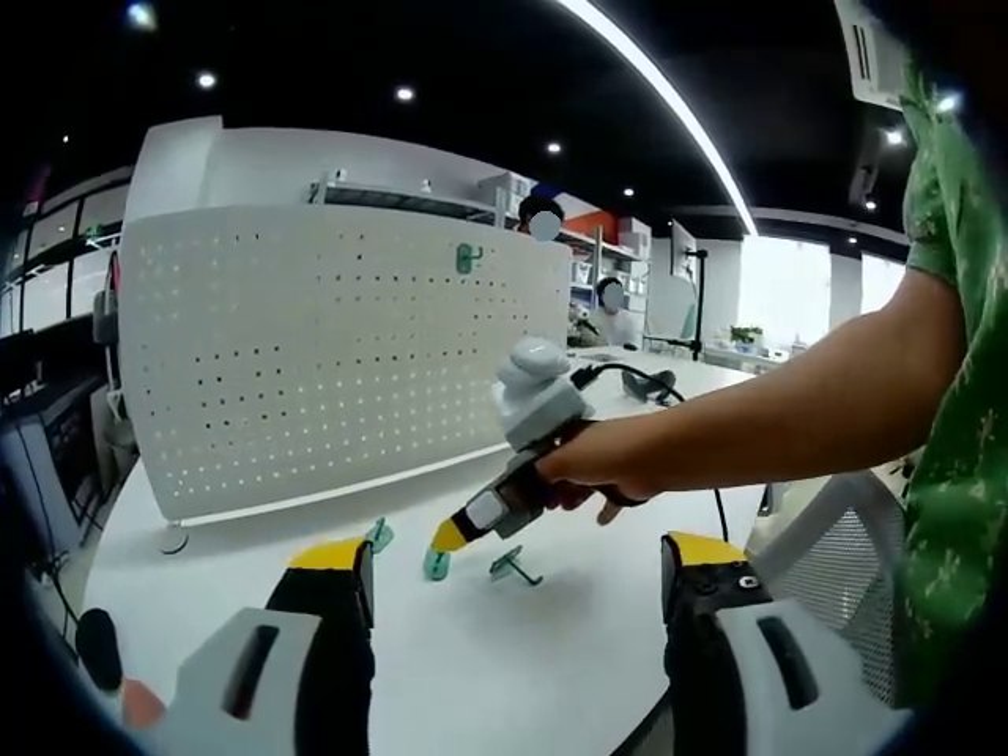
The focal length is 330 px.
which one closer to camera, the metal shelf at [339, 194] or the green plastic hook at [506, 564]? the green plastic hook
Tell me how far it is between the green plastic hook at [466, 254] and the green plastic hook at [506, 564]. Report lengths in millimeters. around 403 mm
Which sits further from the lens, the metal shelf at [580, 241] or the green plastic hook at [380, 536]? the metal shelf
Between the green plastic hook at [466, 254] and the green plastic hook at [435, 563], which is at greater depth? the green plastic hook at [466, 254]
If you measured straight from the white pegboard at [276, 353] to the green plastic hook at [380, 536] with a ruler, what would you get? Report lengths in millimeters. around 237 mm
